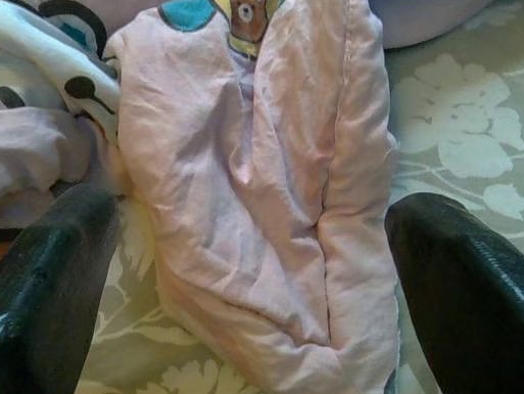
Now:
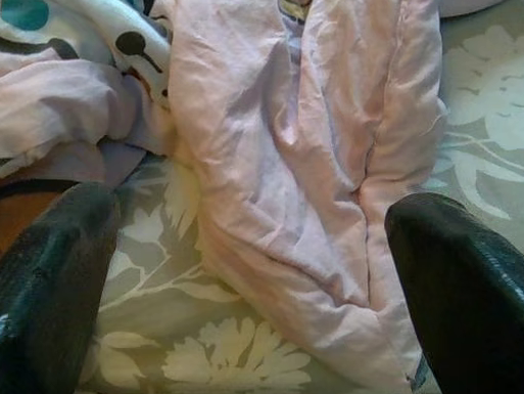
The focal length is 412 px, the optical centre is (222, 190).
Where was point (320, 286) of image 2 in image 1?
[279, 327]
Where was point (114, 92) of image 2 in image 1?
[65, 137]
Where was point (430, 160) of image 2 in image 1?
[384, 192]
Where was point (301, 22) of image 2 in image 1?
[254, 58]
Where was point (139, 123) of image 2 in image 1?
[94, 164]
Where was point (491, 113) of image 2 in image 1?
[444, 141]
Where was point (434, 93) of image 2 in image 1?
[383, 128]
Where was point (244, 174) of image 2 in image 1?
[196, 219]
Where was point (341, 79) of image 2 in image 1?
[293, 116]
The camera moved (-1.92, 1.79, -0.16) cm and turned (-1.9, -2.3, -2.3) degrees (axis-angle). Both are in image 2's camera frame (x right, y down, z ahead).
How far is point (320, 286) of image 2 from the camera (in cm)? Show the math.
Match in image 1: (279, 327)
Lens distortion: small
With the camera's turn undone = (279, 327) rotated by (1.9, 2.3, 2.3) degrees = (290, 315)
Parallax in x = 290 - 320 = -30 px
Pixels from centre = 290 - 222 = 68 px
Depth = (focal length × move right - pixels from centre × move ahead) / parallax = (412 × (-1.92) - 68 × (-0.16)) / (-30) = (-791.04 - (-10.88)) / (-30) = -780.16 / (-30) = 26.0 cm
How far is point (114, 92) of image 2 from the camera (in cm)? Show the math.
Match in image 1: (65, 137)
Lens distortion: small
With the camera's turn undone = (65, 137) rotated by (1.9, 2.3, 2.3) degrees = (85, 118)
Parallax in x = 85 - 114 = -29 px
Pixels from centre = 85 - 222 = -137 px
Depth = (focal length × move right - pixels from centre × move ahead) / parallax = (412 × (-1.92) - (-137) × (-0.16)) / (-29) = (-791.04 - 21.92) / (-29) = -812.96 / (-29) = 28.0 cm
